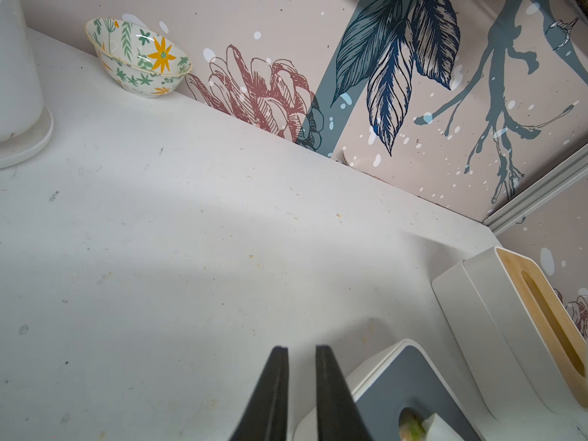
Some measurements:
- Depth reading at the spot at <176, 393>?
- About 18.1 centimeters from the camera.
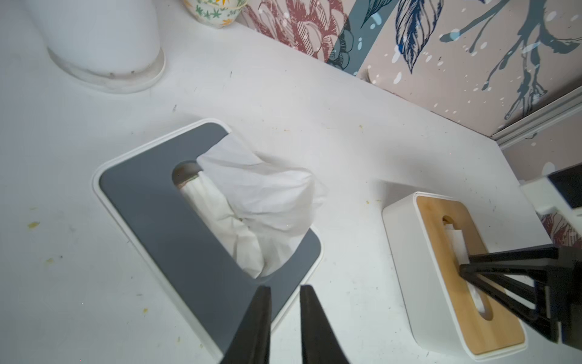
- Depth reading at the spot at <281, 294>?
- About 16.7 centimeters from the camera.
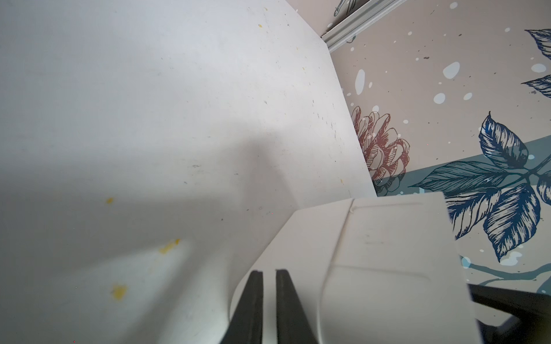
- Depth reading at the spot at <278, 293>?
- About 7.8 centimeters from the camera.
